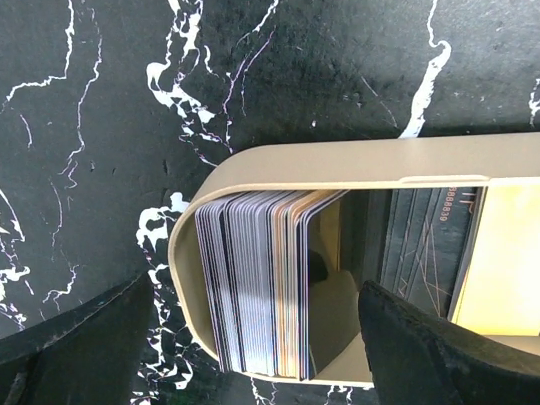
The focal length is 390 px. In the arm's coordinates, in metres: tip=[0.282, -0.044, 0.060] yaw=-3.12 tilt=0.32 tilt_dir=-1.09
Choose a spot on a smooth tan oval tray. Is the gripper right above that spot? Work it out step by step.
Smooth tan oval tray: pixel (520, 158)
Spot straight below the gripper: (254, 285)
Gap right in the image ≈ 0.082 m
Gap up in the image ≈ 0.051 m
Image right, in the arm's axes = (cos(yaw), sin(yaw)) = (cos(-3.12), sin(-3.12)) = (-1.000, -0.022)
Image up, in the arm's axes = (-sin(yaw), cos(yaw)) = (0.022, -1.000)
Move = gap right × image right + gap up × image up = 0.082 × (-1.000, -0.022) + 0.051 × (0.022, -1.000) = (-0.081, -0.053) m
Goal = tip + move = (0.282, -0.044) + (-0.081, -0.053) = (0.201, -0.097) m
Length of the move = √((-0.081)² + (-0.053)²) = 0.097 m
Lined up (within 0.02 m)? 0.097 ≥ 0.02, so no
